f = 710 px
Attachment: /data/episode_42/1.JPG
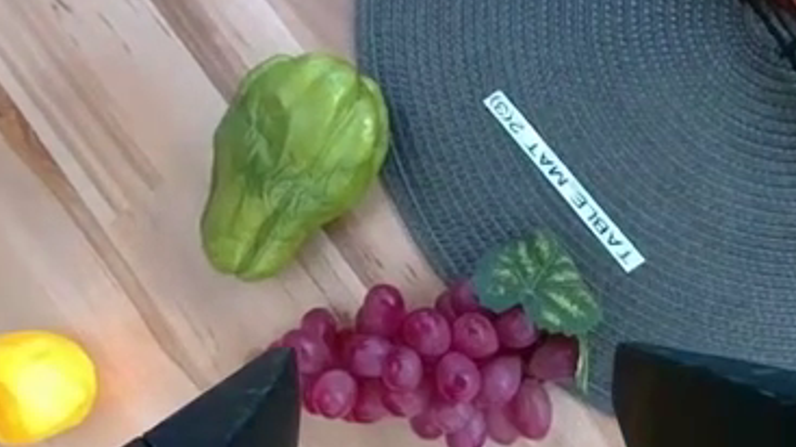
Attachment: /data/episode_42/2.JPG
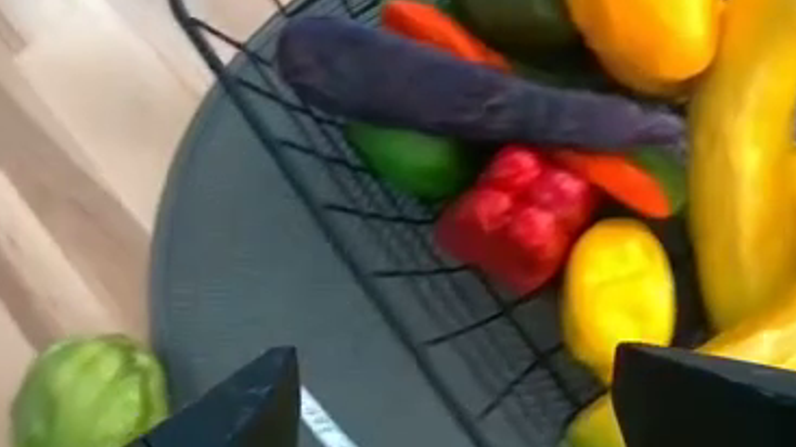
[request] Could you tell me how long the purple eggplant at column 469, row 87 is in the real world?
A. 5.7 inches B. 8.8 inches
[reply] A
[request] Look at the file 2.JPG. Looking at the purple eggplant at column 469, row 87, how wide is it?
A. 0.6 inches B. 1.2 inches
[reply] B
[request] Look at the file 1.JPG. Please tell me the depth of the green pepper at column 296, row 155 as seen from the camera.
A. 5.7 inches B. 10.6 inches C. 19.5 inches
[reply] B
